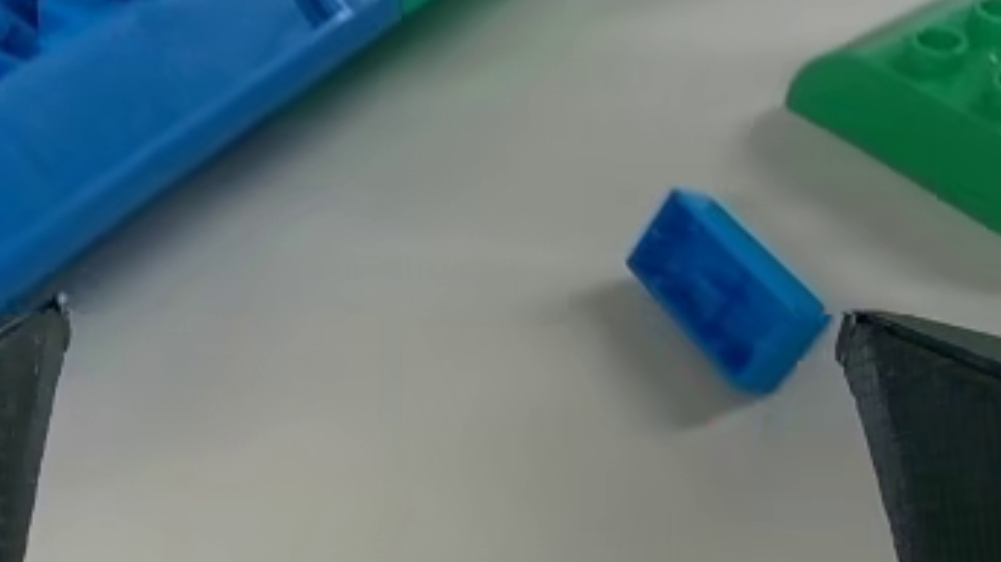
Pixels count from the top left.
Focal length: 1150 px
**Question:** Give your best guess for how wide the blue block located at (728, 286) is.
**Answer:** Approx. 1.7 cm.

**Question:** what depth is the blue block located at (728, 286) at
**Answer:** Approx. 16.9 cm.

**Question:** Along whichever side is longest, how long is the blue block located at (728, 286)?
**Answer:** Approx. 3.1 cm.

